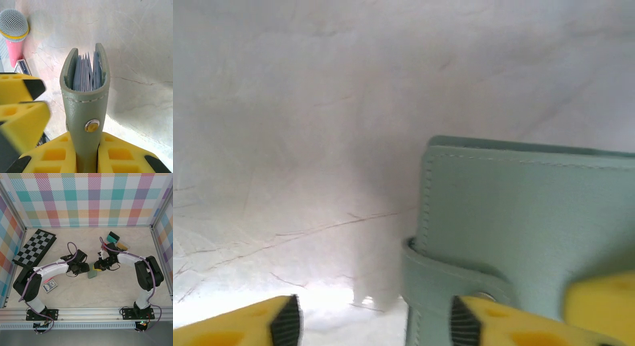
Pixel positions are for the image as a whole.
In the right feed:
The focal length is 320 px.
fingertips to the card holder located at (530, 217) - 5.6cm
